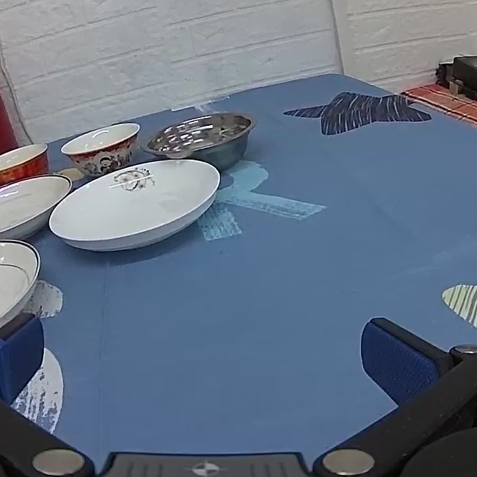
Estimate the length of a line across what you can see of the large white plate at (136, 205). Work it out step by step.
Actual size: about 17.2 cm
Edges: (50, 227), (218, 185)
Apparent size = sqrt((218 - 50)^2 + (227 - 185)^2) = 173 px
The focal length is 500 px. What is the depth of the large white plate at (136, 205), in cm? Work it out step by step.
Distance = focal length * actual size / apparent size = 500 * 17.2 / 173 = 49.7 cm
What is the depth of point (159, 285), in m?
0.387
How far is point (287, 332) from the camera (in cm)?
30.5
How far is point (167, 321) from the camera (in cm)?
34.2
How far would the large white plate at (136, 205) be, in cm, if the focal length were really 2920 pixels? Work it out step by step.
Distance = focal length * actual size / apparent size = 2920 * 17.2 / 173 = 290.3 cm
